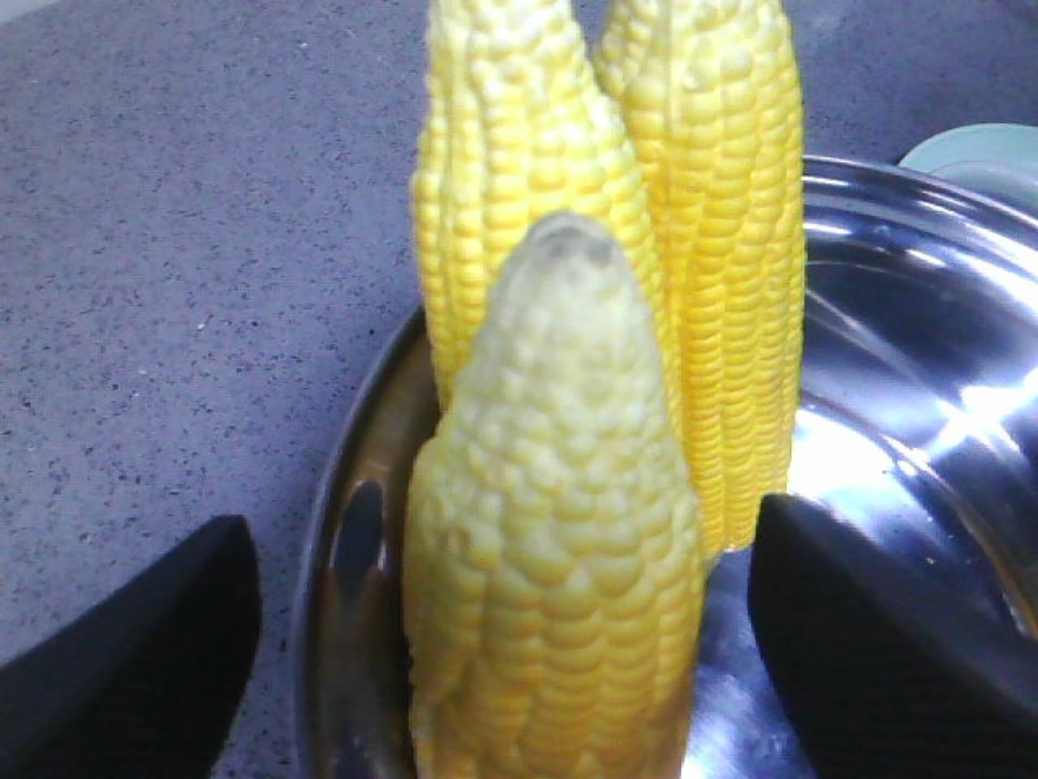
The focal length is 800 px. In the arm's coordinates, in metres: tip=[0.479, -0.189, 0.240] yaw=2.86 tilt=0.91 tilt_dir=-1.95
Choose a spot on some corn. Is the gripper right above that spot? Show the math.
Corn: pixel (553, 555)
Where the gripper would land: (500, 556)
Gap right in the image ≈ 0.002 m
Gap up in the image ≈ -0.008 m
Image right, in the arm's axes = (cos(yaw), sin(yaw)) = (cos(2.86), sin(2.86)) = (-0.961, 0.278)
Image up, in the arm's axes = (-sin(yaw), cos(yaw)) = (-0.278, -0.961)
Move = gap right · image right + gap up · image up = 0.002 · (-0.961, 0.278) + (-0.008) · (-0.278, -0.961) = (0.000, 0.008) m
Target = tip + move = (0.479, -0.189) + (0.000, 0.008) = (0.479, -0.181) m
Length of the move = √(0.000² + 0.008²) = 0.008 m
Lined up (within 0.02 m)? 0.008 < 0.02, so yes
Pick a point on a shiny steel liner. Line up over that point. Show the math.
Shiny steel liner: pixel (917, 421)
Where the gripper would land: (500, 556)
Gap right in the image ≈ 0.148 m
Gap up in the image ≈ 0.076 m
Image right, in the arm's axes = (cos(yaw), sin(yaw)) = (cos(2.86), sin(2.86)) = (-0.961, 0.278)
Image up, in the arm's axes = (-sin(yaw), cos(yaw)) = (-0.278, -0.961)
Move = gap right · image right + gap up · image up = 0.148 · (-0.961, 0.278) + 0.076 · (-0.278, -0.961) = (-0.163, -0.032) m
Target = tip + move = (0.479, -0.189) + (-0.163, -0.032) = (0.316, -0.221) m
Length of the move = √((-0.163)² + (-0.032)²) = 0.166 m
Already lined up (within 0.02 m)? 0.166 ≥ 0.02, so no
